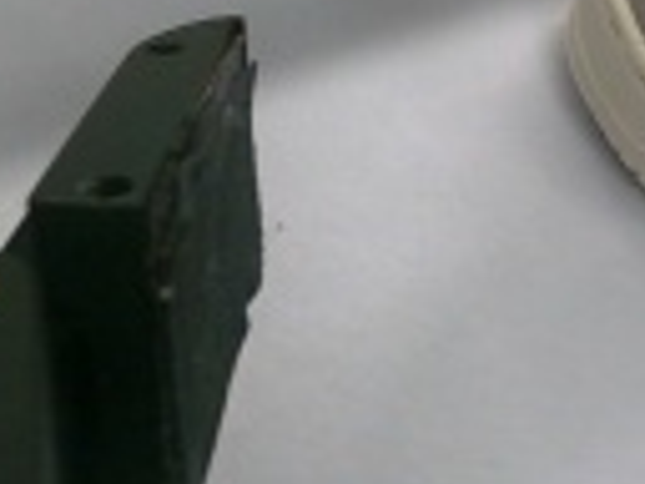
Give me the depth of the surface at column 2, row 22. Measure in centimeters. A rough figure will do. 17 centimeters
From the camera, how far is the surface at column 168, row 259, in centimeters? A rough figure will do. 8 centimeters
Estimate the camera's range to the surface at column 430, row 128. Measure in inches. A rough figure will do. 7 inches
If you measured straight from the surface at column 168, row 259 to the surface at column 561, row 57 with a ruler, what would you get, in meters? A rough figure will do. 0.12 meters
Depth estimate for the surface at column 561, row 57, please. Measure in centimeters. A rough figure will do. 18 centimeters
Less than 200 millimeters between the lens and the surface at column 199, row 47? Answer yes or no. yes
